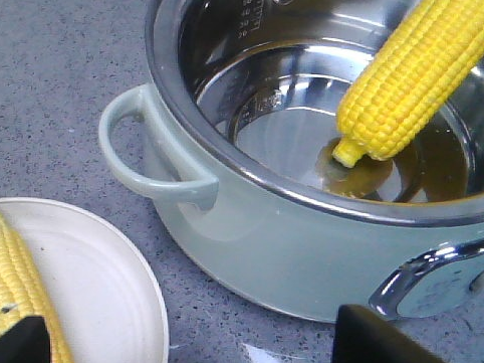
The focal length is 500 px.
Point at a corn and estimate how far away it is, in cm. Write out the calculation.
Pixel: (434, 48)
Edge pixels: (385, 43), (449, 95)
Size in the image = sqrt((449 - 385)**2 + (95 - 43)**2) = 82 px
Physical size ~ 4.9 cm
Distance = focal length * physical size / size in the image = 500 * 4.9 / 82 = 29.9 cm
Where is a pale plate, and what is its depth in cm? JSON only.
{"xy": [100, 284], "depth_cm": 32.4}
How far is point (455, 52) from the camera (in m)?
0.288
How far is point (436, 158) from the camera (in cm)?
36.4
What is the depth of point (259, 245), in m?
0.251
